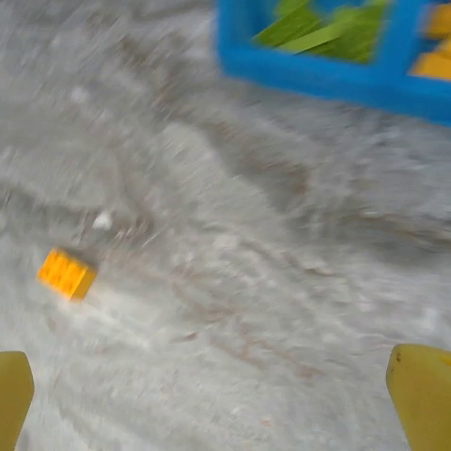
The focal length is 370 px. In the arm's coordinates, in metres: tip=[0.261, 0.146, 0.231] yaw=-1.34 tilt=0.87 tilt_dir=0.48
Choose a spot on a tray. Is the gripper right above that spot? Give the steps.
Tray: at (326, 80)
Going straight down, the gripper lands at: (285, 372)
Error right in the image ≈ 0.061 m
Error up in the image ≈ 0.229 m
Image right, in the arm's axes = (cos(yaw), sin(yaw)) = (cos(-1.34), sin(-1.34)) = (0.229, -0.973)
Image up, in the arm's axes = (-sin(yaw), cos(yaw)) = (0.973, 0.229)
Move = error right * image right + error up * image up = 0.061 * (0.229, -0.973) + 0.229 * (0.973, 0.229) = (0.237, -0.007) m
Goal = tip + move = (0.261, 0.146) + (0.237, -0.007) = (0.498, 0.139) m
Length of the move = sqrt(0.237^2 + (-0.007)^2) = 0.237 m
Lined up (within 0.02 m)? 0.237 >= 0.02, so no
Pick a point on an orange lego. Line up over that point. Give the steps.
Orange lego: at (67, 273)
Going straight down, the gripper lands at: (285, 372)
Error right in the image ≈ -0.192 m
Error up in the image ≈ 0.090 m
Image right, in the arm's axes = (cos(yaw), sin(yaw)) = (cos(-1.34), sin(-1.34)) = (0.229, -0.973)
Image up, in the arm's axes = (-sin(yaw), cos(yaw)) = (0.973, 0.229)
Move = error right * image right + error up * image up = -0.192 * (0.229, -0.973) + 0.090 * (0.973, 0.229) = (0.044, 0.207) m
Goal = tip + move = (0.261, 0.146) + (0.044, 0.207) = (0.305, 0.353) m
Length of the move = sqrt(0.044^2 + 0.207^2) = 0.212 m
Lined up to begin with (within 0.02 m)? 0.212 >= 0.02, so no
